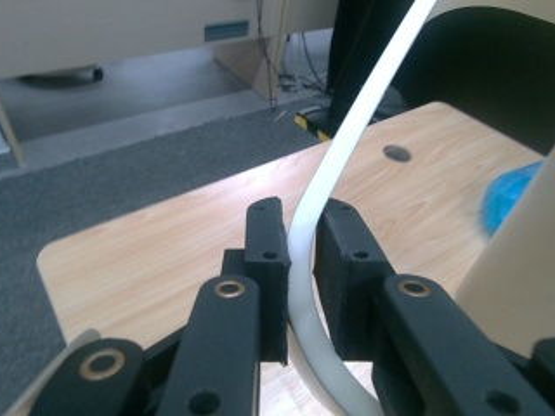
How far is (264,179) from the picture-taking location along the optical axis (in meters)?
0.550

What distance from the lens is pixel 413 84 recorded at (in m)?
1.660

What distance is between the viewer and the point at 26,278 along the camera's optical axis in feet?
3.351

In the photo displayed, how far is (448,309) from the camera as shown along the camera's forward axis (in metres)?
0.066

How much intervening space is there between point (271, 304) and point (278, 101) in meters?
1.886

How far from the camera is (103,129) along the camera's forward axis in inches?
60.80

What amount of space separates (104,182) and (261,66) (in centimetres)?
93.8

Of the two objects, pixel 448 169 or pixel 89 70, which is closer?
pixel 448 169

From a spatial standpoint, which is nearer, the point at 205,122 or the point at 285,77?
the point at 205,122

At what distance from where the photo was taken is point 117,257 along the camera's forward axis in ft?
1.372

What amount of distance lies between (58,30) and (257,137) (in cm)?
82.4

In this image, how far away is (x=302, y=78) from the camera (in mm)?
2012

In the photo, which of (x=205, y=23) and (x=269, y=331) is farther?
(x=205, y=23)

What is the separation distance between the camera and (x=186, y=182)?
1385mm

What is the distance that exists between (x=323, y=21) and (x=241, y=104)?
0.544 m

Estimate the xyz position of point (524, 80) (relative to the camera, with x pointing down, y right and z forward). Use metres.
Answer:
(-0.390, 0.754, 1.181)

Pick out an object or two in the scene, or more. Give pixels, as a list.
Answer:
- thin ring (351, 130)

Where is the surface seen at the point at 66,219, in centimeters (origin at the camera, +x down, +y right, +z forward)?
(3.6, -68.3, 118.3)
